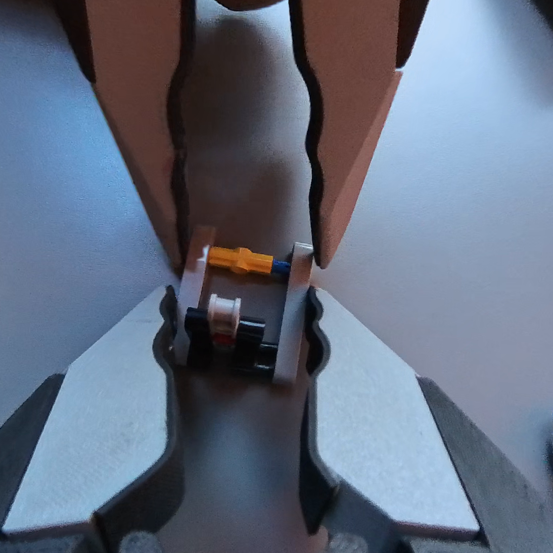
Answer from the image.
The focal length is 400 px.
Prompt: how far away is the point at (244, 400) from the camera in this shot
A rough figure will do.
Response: 140 mm

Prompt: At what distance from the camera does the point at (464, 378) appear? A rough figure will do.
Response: 152 mm

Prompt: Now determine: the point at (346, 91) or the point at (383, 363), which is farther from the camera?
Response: The point at (346, 91)

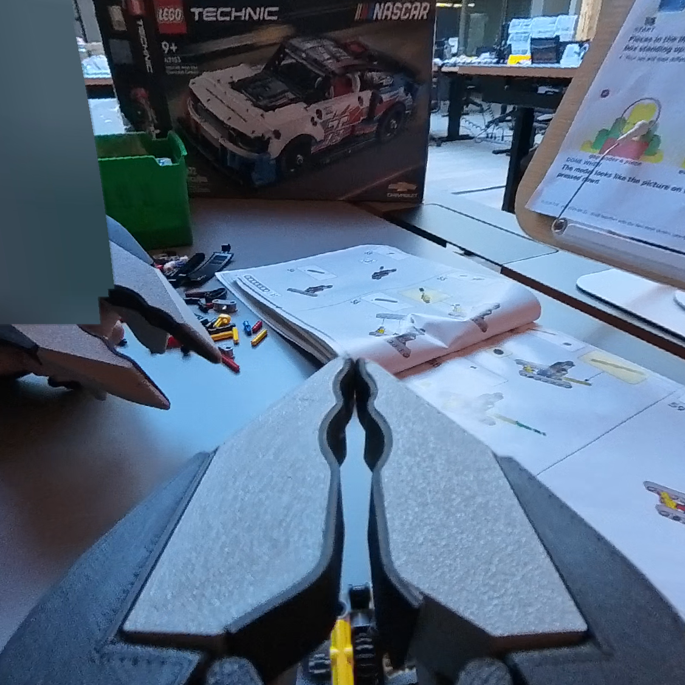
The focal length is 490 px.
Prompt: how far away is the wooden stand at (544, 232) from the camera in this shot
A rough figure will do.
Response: 452 mm

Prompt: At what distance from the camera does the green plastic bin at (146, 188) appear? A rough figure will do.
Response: 584 mm

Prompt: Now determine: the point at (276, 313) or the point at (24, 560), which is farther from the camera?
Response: The point at (276, 313)

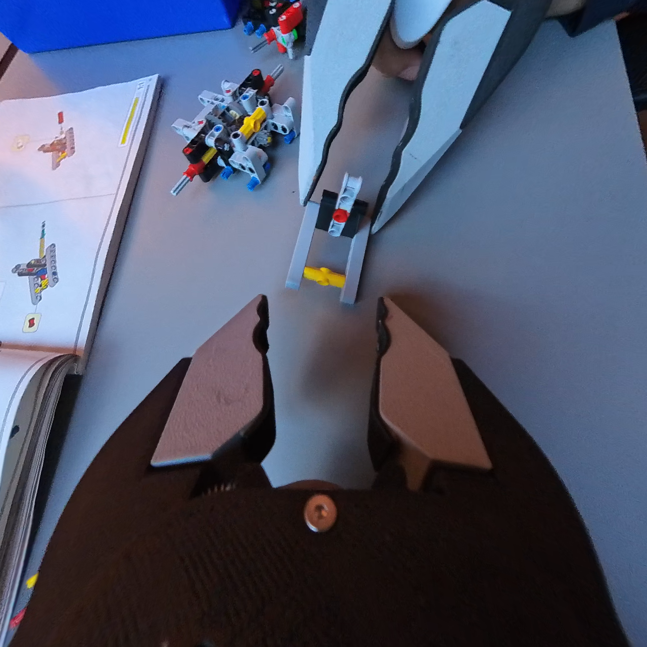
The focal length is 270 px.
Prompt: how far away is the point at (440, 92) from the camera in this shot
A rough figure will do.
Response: 125 mm

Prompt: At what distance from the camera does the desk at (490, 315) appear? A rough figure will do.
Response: 146 mm

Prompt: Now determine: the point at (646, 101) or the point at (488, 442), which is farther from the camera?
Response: The point at (646, 101)

